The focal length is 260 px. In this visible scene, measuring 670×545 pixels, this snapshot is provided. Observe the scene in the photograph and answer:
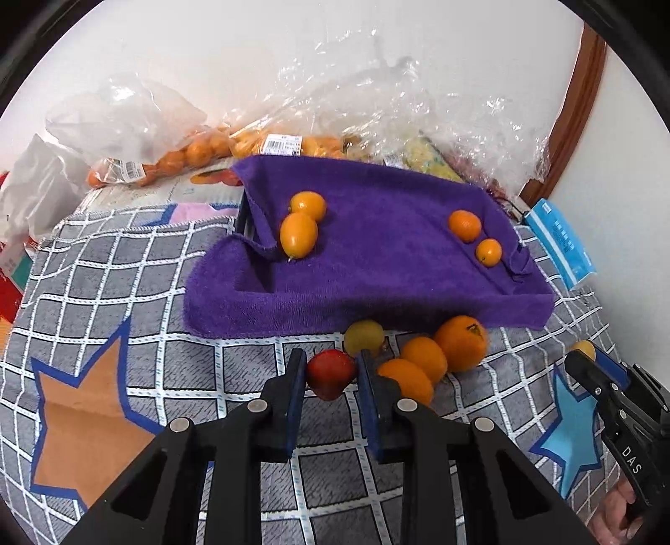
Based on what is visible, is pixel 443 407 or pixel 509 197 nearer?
pixel 443 407

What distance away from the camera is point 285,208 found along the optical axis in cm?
25.6

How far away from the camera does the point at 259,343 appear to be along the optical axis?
169 mm

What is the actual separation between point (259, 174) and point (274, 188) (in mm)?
24

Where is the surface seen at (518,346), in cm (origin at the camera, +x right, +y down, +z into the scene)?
(18.8, 5.5, 20.4)

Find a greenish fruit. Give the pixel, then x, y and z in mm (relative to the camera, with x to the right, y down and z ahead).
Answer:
(363, 338), at (21, 30, 163)

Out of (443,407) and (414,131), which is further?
(414,131)

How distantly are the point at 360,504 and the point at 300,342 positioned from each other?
4.53 inches

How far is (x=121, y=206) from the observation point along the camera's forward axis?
22.5 centimetres

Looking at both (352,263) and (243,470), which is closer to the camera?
(243,470)

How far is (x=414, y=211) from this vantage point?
29.9 centimetres

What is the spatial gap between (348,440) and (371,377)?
0.244ft

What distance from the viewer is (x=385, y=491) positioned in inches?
4.67

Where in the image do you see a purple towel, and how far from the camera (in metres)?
[377,252], 0.240 metres

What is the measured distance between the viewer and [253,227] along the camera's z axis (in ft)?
0.725

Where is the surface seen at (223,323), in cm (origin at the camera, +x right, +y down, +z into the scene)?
(-6.9, 2.1, 15.5)

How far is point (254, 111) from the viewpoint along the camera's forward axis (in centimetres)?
28.5

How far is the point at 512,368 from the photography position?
187 mm

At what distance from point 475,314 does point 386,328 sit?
81mm

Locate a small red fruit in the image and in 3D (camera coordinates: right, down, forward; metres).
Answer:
(330, 373), at (0.000, 0.036, 0.109)
